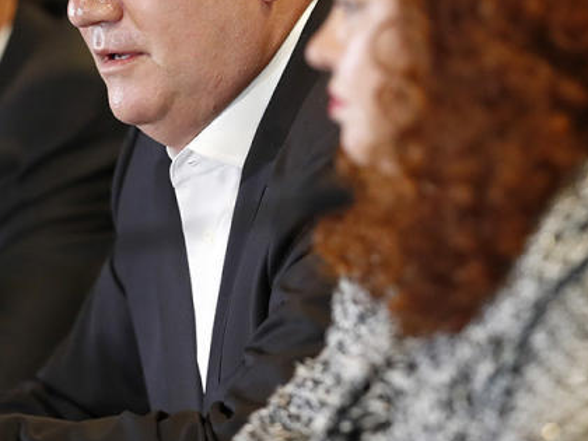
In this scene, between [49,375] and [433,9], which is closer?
[433,9]

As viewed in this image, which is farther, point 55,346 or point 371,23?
point 55,346

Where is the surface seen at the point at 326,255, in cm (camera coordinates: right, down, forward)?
(3, 4, 381)

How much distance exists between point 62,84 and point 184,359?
184cm

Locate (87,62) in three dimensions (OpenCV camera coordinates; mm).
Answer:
(-392, -301, 6878)

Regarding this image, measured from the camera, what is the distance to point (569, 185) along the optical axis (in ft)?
10.7

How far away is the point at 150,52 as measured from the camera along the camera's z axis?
16.9 ft

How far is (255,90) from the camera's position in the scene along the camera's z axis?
204 inches

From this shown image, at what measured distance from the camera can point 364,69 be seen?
137 inches

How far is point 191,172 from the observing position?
529 cm

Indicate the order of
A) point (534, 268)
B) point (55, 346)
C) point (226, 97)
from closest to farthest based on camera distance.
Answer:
point (534, 268) → point (226, 97) → point (55, 346)

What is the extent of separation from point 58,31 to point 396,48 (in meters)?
3.85

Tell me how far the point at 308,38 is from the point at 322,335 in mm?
833

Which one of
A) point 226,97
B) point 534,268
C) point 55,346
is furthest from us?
point 55,346

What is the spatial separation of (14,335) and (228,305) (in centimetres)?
139

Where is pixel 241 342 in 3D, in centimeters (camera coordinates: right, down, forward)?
(-7, 16, 477)

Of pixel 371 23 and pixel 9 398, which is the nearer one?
pixel 371 23

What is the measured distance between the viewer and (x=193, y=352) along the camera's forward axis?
5057mm

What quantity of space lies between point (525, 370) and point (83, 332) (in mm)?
2374

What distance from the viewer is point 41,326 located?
622 centimetres

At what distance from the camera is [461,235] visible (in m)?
3.30

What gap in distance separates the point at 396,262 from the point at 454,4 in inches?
11.1

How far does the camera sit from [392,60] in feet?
11.2
